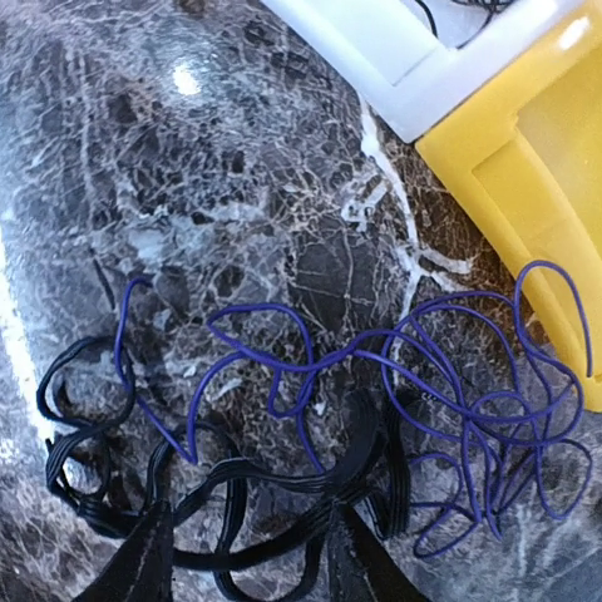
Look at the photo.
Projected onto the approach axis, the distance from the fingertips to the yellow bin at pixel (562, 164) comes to 9 cm.
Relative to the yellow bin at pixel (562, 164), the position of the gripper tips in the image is lower.
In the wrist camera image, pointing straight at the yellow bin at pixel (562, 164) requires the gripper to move up.
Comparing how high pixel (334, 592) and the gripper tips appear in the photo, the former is lower.
